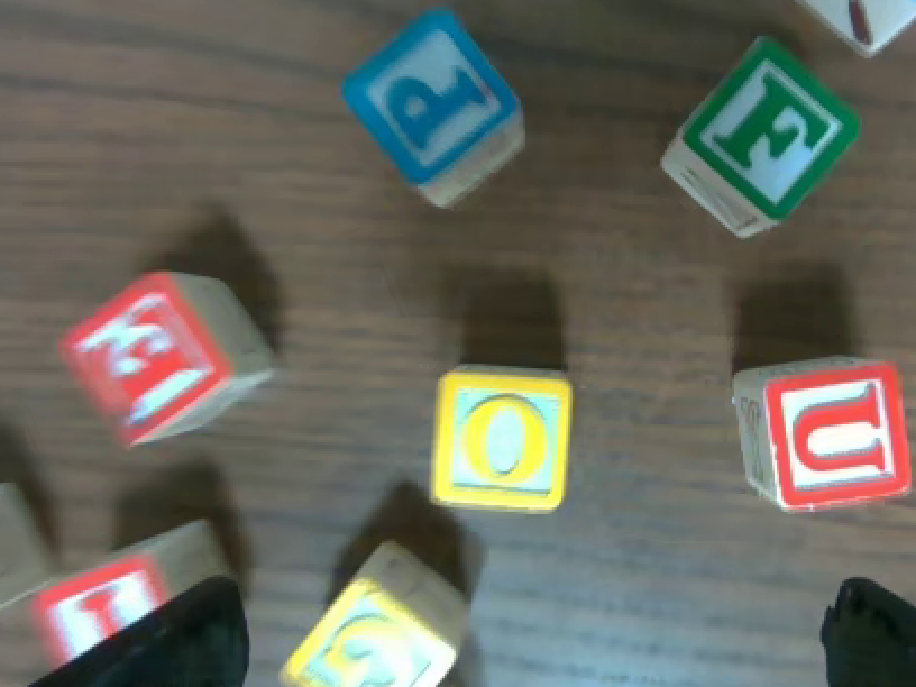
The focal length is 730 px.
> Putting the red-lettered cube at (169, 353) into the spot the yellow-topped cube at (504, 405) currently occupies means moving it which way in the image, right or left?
Right
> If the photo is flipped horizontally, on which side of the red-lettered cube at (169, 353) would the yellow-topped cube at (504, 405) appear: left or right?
Left
